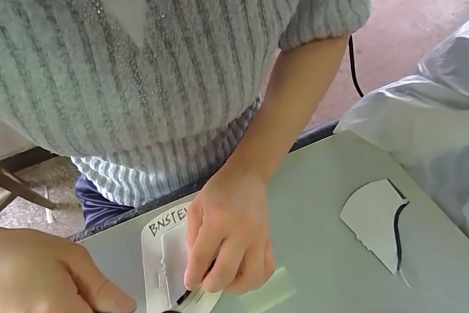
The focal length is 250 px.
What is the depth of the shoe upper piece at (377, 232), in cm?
26.1
